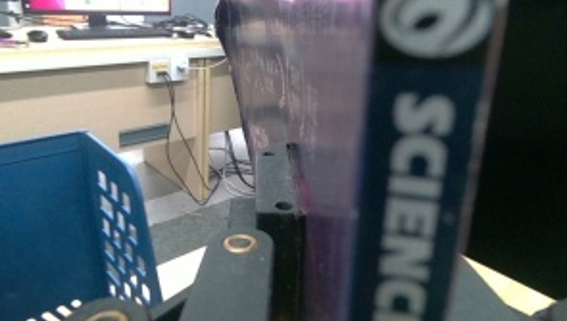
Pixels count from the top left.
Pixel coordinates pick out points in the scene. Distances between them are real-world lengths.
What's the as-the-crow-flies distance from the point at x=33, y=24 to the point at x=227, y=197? roughly 112.9 cm
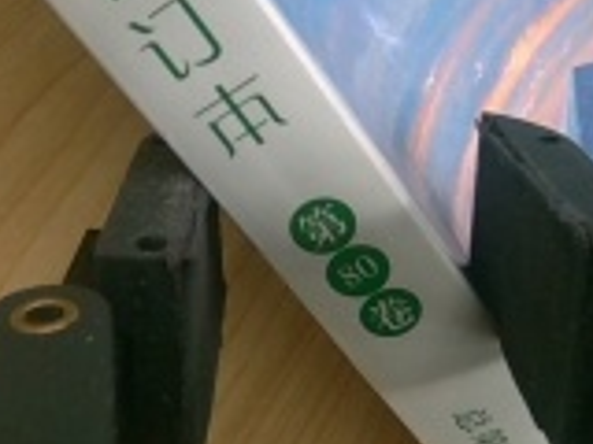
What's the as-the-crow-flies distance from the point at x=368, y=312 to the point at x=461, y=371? roughly 1.4 cm
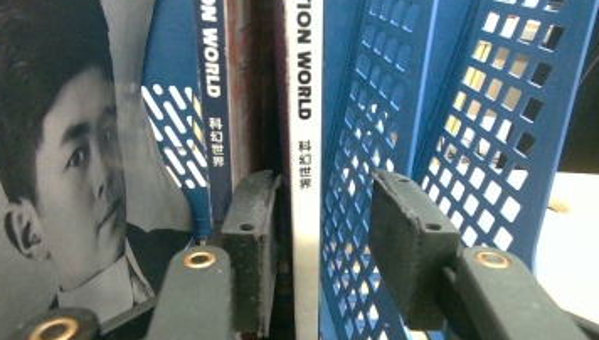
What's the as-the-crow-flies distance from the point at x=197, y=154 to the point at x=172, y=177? roughly 2.8 cm
